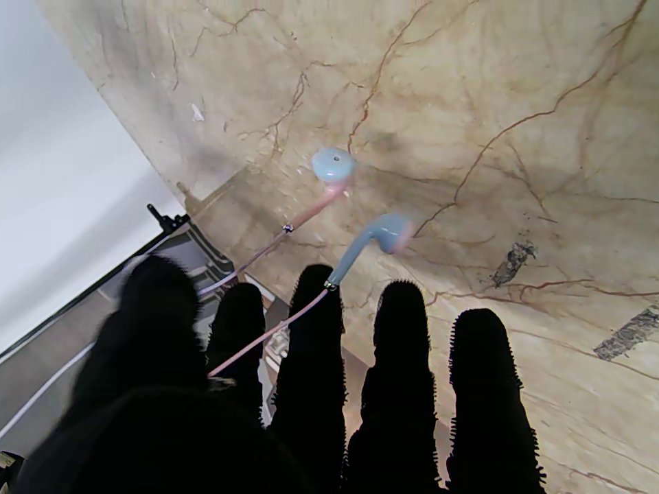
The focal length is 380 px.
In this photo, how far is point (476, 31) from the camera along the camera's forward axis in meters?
0.128

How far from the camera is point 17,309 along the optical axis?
1363mm

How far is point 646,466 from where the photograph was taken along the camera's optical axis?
0.219 m

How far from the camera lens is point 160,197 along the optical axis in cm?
153.6

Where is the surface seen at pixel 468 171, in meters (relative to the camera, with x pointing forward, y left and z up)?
(0.170, -0.060, 0.033)

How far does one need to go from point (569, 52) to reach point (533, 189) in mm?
52

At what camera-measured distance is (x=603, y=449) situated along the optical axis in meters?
0.239

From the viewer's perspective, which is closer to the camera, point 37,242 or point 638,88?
point 638,88

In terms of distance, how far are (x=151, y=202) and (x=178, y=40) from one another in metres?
1.377

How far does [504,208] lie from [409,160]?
1.99 inches

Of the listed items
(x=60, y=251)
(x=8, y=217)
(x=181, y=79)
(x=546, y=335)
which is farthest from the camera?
(x=60, y=251)

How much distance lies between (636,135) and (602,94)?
0.051ft

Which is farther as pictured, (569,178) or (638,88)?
(569,178)

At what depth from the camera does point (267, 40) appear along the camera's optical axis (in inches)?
8.30

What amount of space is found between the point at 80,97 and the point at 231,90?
131.8 cm

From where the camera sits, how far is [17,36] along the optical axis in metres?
1.110

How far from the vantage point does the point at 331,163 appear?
0.247m

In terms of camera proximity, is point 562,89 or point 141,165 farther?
point 141,165

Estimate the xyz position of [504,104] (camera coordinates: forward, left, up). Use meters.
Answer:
(0.138, -0.061, 0.050)

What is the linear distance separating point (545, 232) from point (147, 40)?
1.174 ft

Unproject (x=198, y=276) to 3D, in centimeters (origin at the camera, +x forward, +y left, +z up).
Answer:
(91.2, 32.8, -7.5)

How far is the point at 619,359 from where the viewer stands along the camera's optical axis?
0.591 feet

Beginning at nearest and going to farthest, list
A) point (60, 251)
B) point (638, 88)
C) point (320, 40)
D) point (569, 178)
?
1. point (638, 88)
2. point (569, 178)
3. point (320, 40)
4. point (60, 251)
